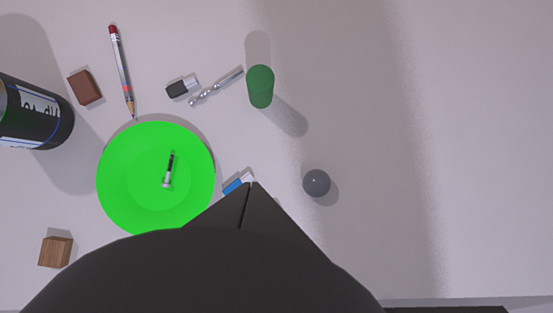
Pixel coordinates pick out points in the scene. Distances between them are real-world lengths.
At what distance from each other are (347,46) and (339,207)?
0.214 meters

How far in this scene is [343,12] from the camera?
16.14 inches

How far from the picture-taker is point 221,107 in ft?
1.295

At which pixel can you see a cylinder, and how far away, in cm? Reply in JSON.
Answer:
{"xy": [260, 85], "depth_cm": 31.9}

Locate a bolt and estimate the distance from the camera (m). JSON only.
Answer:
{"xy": [168, 173], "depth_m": 0.374}

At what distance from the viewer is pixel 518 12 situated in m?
0.421

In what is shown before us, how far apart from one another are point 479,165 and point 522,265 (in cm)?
14.1

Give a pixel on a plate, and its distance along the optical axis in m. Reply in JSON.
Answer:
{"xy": [144, 173], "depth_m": 0.381}

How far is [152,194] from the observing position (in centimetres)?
38.0

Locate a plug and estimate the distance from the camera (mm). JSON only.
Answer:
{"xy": [237, 182], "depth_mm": 376}

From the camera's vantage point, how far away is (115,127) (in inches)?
15.23

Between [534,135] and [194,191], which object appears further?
[534,135]

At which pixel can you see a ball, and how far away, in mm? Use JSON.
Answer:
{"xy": [316, 183], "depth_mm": 358}

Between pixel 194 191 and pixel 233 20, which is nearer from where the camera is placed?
pixel 194 191

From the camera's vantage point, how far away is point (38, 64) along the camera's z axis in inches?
15.25

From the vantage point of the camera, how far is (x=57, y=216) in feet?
1.238

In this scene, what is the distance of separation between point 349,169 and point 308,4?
0.745 ft

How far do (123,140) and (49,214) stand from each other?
0.432 feet

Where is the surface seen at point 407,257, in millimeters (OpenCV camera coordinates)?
(169, 131, 394)

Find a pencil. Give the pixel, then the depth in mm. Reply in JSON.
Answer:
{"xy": [121, 68], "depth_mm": 383}

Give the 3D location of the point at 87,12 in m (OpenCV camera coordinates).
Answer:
(-0.246, -0.187, 0.394)

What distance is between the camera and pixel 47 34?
0.390 metres
